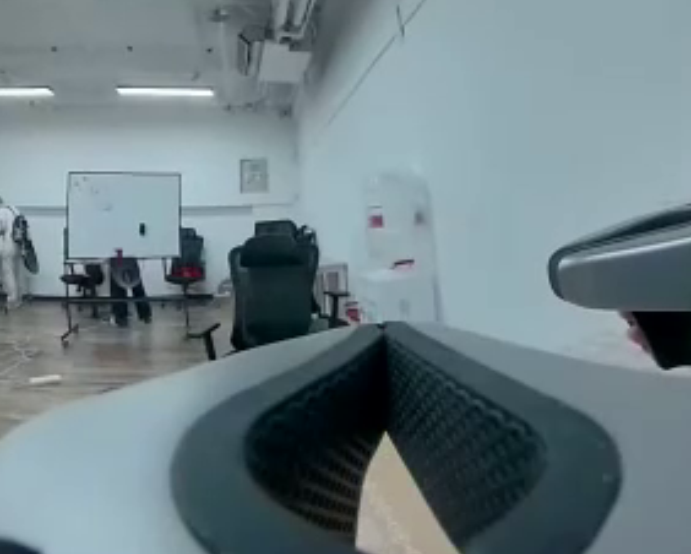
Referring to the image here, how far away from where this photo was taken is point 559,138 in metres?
0.912

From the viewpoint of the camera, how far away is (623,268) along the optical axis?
0.132 metres

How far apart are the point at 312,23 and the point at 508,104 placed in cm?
287.6

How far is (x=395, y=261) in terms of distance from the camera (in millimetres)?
1737

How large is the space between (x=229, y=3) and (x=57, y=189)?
3.724 metres

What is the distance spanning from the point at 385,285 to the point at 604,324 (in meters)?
0.949

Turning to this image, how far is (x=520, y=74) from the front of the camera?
38.85 inches

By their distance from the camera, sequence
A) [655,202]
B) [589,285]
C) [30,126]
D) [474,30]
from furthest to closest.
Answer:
[30,126] > [474,30] > [655,202] > [589,285]

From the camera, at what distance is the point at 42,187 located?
441.4 cm

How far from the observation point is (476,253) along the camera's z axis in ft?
4.647

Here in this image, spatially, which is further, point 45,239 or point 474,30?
point 45,239

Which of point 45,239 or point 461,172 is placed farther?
point 45,239

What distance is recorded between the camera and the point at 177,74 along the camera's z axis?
13.461ft

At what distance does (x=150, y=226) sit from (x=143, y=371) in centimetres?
148.9

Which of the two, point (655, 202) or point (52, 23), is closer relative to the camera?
point (655, 202)

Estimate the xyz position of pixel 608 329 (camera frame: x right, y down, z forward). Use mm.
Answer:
(658, 173, 855)

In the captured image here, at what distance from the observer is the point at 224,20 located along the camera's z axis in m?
2.425

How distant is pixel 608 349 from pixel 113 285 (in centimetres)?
515.1

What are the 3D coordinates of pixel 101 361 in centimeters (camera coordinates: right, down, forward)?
(-206.3, 83.1, 304.7)

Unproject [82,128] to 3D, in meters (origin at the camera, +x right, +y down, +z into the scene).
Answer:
(-3.810, -1.834, 4.415)

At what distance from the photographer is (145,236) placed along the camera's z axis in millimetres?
3628

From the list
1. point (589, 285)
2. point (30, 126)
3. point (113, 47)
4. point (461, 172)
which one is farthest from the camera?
point (30, 126)

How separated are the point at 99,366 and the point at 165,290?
2.224 m
